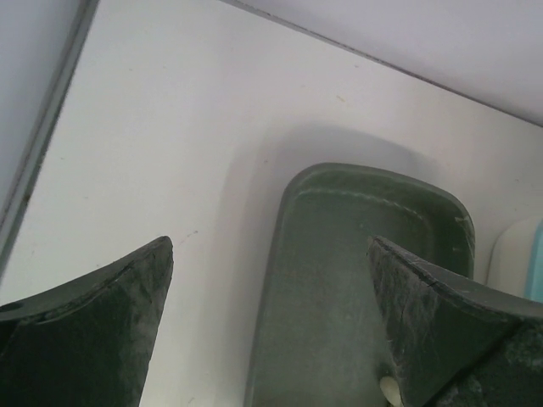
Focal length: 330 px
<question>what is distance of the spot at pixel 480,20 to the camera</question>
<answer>371 mm</answer>
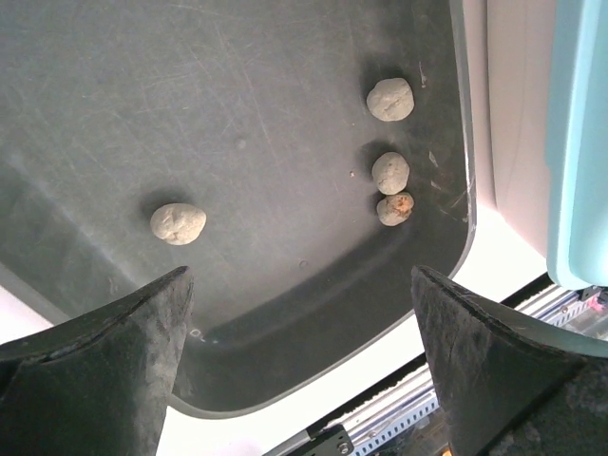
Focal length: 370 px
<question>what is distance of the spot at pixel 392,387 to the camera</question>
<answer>477 mm</answer>
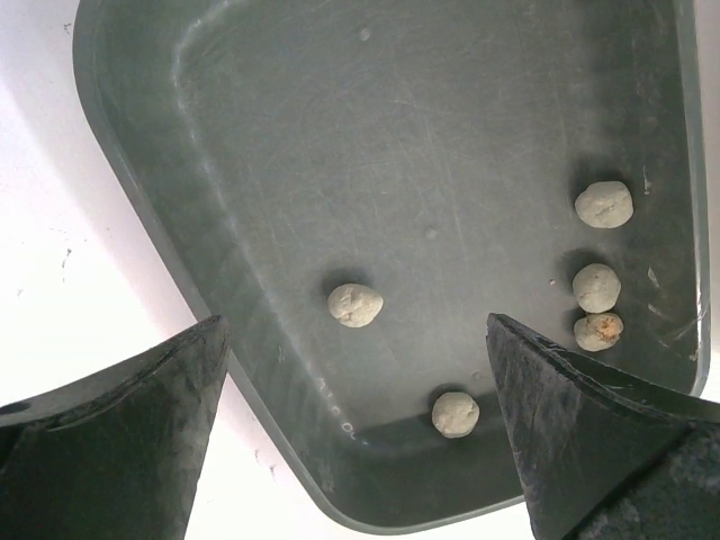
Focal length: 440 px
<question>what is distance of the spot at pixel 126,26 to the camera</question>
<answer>180 mm</answer>
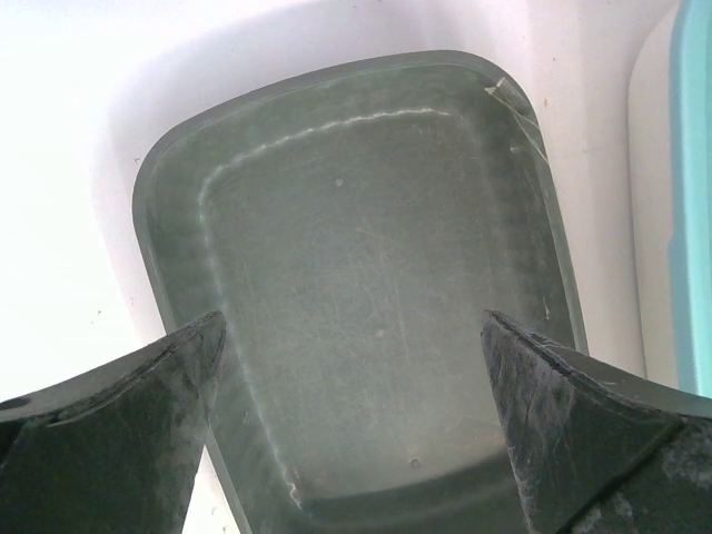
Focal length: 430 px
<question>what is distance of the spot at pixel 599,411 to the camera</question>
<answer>78 mm</answer>
